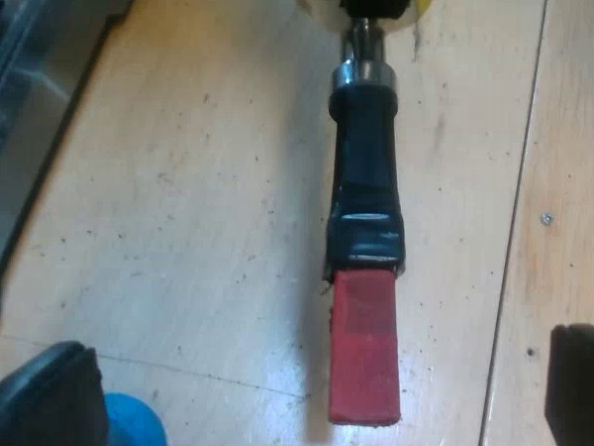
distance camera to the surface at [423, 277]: 12 in
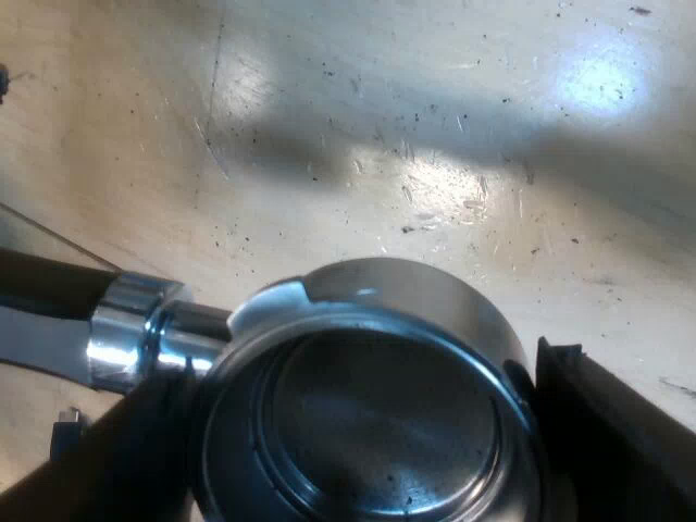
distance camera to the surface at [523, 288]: 9 in
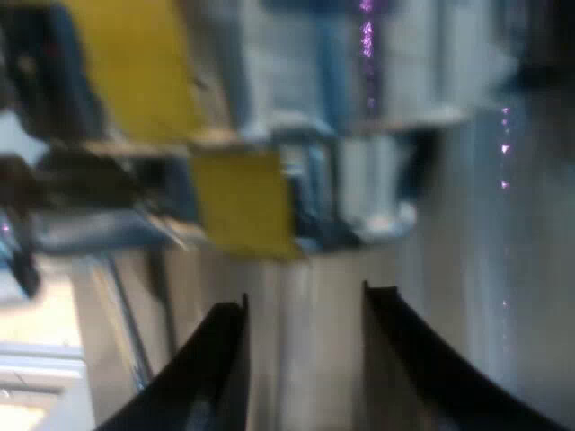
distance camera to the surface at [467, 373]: 3 in
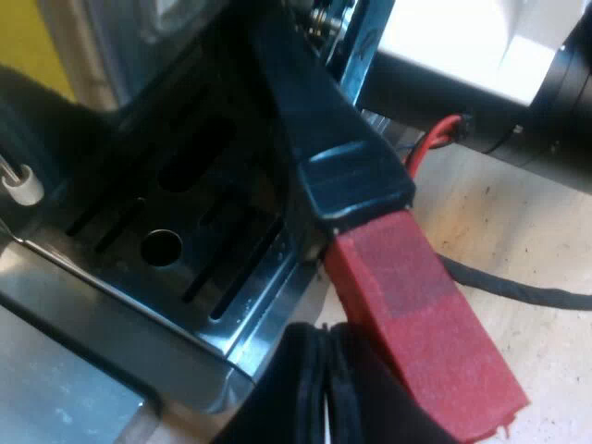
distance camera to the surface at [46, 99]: 9 in
